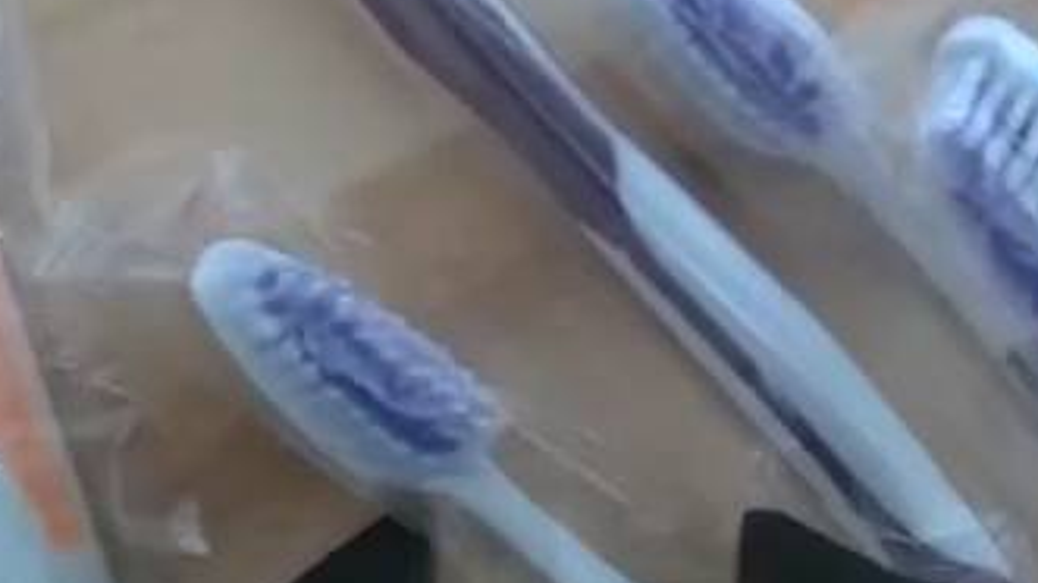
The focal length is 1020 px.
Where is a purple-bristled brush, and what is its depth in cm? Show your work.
Location: (788, 377)
Edges: (593, 241), (667, 173)
Size in the image = √((667 - 593)² + (241 - 173)²) = 100 px
Real size ≈ 1.1 cm
Distance from the camera = focal length · real size / size in the image = 1020 · 1.1 / 100 = 11.2 cm
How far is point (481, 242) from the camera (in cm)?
11.1
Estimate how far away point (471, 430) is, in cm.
10.6
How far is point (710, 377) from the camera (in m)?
0.116
